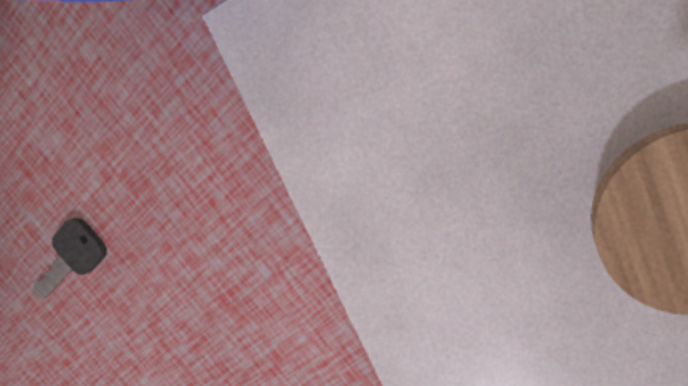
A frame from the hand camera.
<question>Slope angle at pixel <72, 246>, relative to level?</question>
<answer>1°</answer>
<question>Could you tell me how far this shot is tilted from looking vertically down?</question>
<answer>24°</answer>
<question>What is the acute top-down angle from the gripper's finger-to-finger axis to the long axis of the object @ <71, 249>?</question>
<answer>40°</answer>
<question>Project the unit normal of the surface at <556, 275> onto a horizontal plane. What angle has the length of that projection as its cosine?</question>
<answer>90°</answer>
